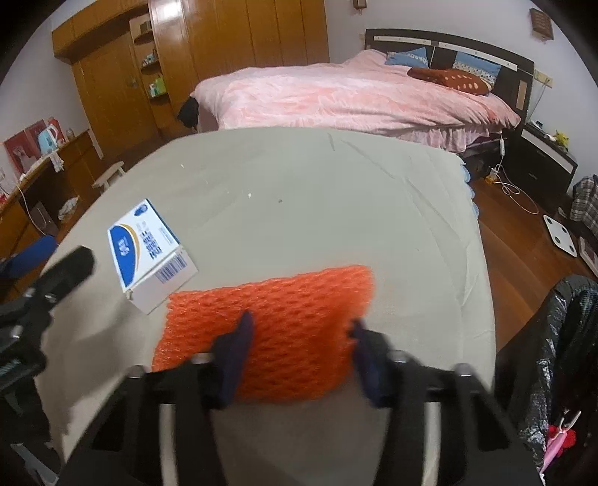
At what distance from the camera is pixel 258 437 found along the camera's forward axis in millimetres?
87

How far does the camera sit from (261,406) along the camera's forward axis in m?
0.098

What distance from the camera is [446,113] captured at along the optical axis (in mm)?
623

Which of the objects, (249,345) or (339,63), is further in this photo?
(339,63)

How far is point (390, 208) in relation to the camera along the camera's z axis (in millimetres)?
184

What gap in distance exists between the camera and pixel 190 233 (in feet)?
0.624

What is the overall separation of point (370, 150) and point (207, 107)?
693 millimetres

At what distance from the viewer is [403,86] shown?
0.604 m

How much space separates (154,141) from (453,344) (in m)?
3.541

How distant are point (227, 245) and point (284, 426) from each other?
0.441ft

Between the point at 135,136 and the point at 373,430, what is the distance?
3.830 meters

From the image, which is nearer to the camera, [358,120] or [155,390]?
[155,390]

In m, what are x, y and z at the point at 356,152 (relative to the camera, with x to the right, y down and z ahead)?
(0.070, -0.126, 0.257)

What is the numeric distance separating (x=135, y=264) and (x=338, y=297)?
0.138m

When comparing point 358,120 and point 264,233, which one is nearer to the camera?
point 264,233

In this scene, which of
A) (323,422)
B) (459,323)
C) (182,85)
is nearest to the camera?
(323,422)

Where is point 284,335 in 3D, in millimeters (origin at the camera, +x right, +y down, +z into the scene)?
(-8, 42, 116)

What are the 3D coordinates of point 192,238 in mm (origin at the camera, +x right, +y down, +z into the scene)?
(-94, -14, 186)

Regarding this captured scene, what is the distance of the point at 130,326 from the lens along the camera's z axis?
0.133 m

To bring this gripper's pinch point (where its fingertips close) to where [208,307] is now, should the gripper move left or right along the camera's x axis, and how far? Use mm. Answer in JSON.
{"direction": "left", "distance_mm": 55}

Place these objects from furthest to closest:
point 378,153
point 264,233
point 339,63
point 339,63
point 378,153
point 264,233

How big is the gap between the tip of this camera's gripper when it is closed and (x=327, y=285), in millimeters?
24

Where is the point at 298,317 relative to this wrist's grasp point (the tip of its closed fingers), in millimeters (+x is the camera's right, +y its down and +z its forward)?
(-2, -3, -9)

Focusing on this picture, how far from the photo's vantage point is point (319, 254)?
0.160m

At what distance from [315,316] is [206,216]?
144 mm

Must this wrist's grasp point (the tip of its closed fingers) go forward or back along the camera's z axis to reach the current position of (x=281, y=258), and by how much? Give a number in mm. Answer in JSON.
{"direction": "forward", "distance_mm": 32}

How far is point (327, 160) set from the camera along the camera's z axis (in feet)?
0.811
